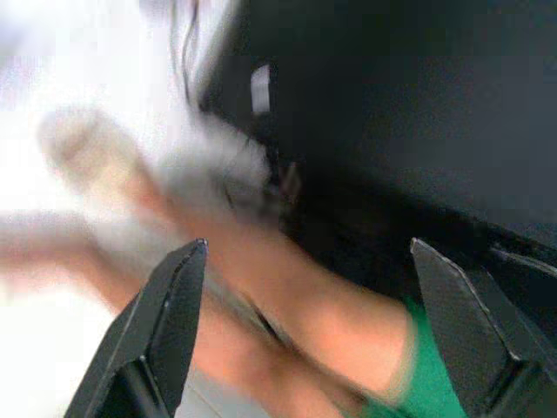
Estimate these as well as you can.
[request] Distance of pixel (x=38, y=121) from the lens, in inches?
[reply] 23.0
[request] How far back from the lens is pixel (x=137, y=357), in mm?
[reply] 66
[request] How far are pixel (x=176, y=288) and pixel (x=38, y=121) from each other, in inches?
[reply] 25.2
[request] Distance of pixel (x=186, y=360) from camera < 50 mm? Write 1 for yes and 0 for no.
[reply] 0
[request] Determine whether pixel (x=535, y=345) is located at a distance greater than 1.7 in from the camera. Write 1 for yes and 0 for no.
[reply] 1
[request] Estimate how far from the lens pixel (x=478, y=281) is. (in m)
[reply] 0.082
